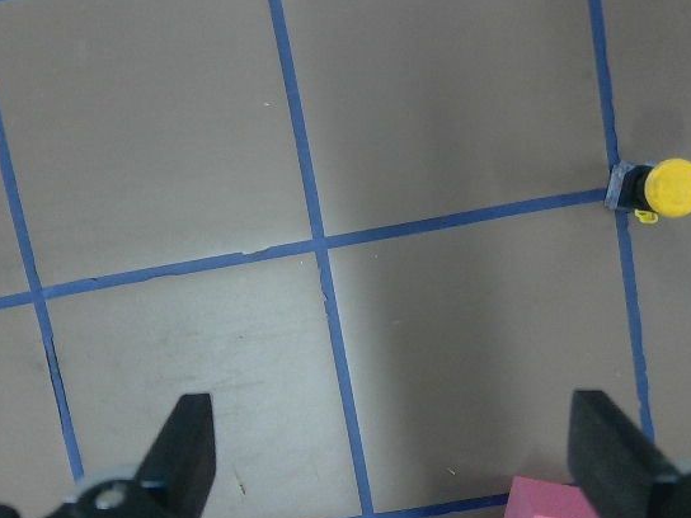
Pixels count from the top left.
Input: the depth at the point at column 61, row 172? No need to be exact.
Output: 0.48 m
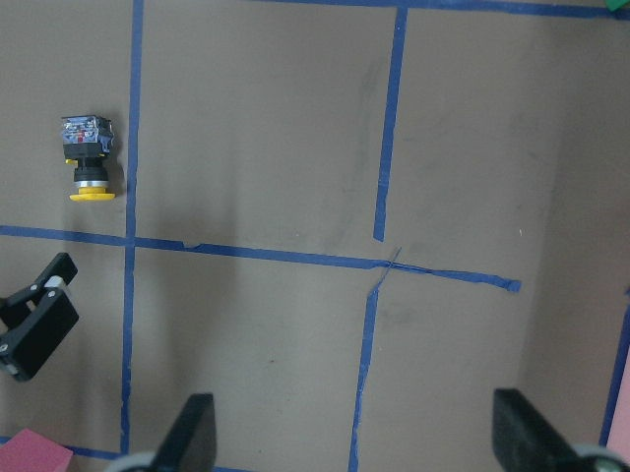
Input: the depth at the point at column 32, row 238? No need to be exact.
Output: 0.46 m
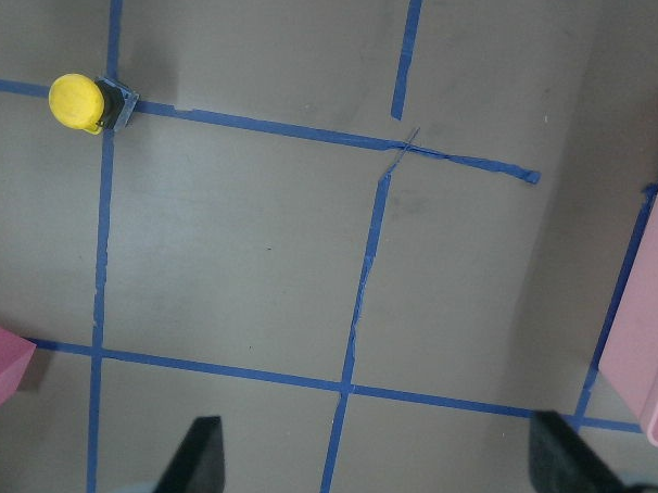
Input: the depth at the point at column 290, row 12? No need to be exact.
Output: 0.41 m
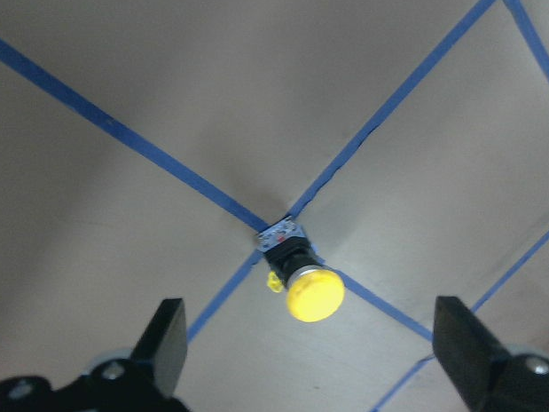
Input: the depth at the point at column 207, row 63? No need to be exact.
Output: 0.23 m
